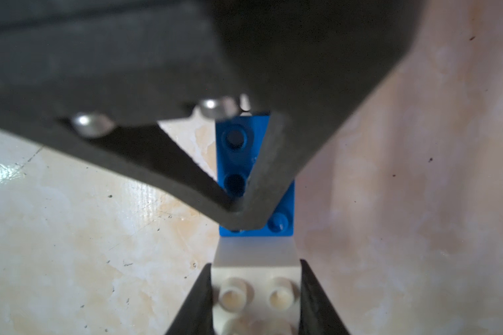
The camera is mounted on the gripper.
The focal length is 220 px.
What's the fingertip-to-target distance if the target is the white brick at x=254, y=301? I'd put it at 1.6 centimeters.
